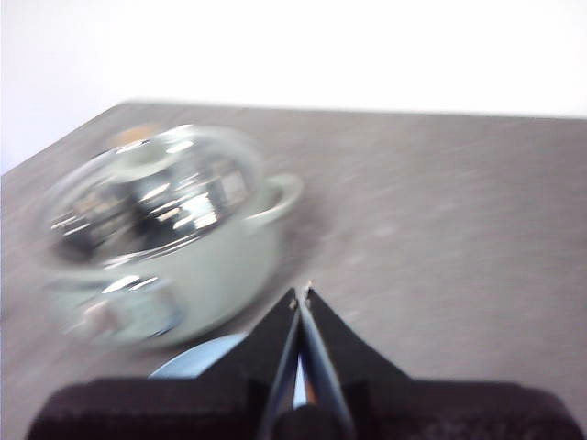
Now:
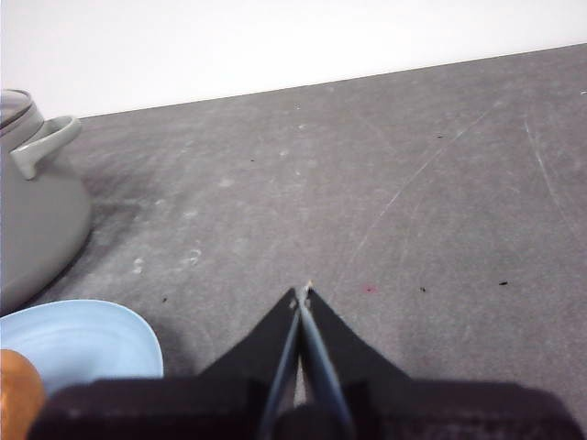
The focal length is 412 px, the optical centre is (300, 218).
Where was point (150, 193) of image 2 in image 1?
[320, 224]
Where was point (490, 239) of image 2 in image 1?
out of view
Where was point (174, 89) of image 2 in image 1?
[345, 96]
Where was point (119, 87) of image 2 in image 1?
[297, 86]
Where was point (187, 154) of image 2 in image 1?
[353, 182]
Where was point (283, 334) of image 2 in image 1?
on the gripper
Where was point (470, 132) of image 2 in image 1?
out of view
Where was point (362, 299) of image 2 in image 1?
hidden
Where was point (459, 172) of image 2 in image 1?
out of view
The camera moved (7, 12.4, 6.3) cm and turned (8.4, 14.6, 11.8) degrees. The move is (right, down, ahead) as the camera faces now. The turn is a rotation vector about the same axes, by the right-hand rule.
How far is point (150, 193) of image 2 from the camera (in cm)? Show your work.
Same point in image 1: (320, 224)
Lens distortion: small
Without the rotation = (320, 224) rotated by (-8.4, -14.6, -11.8) degrees = (221, 292)
Parallax in y = 292 - 193 = 99 px
Pixels from centre = 292 - 218 = 74 px
Depth = (focal length · move down - pixels from centre · move ahead) / parallax = (412 · 12.4 - 74 · 6.3) / 99 = (5108.8 - 466.2) / 99 = 4642.6 / 99 = 46.9 cm
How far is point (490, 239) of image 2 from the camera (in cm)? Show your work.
Same point in image 1: out of view, so can't triangulate
Depth ≈ 31.5 cm
